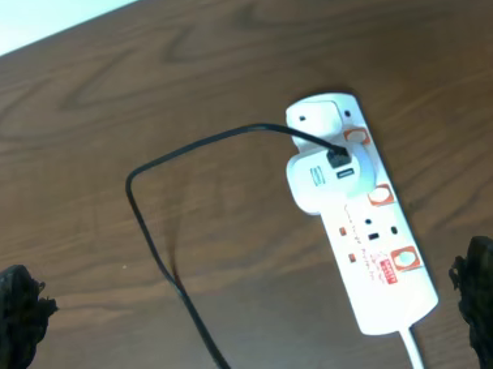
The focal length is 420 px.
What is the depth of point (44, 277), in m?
0.437
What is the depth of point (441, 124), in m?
0.385
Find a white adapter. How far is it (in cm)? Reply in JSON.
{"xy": [343, 188], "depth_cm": 33.1}
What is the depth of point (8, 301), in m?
0.085
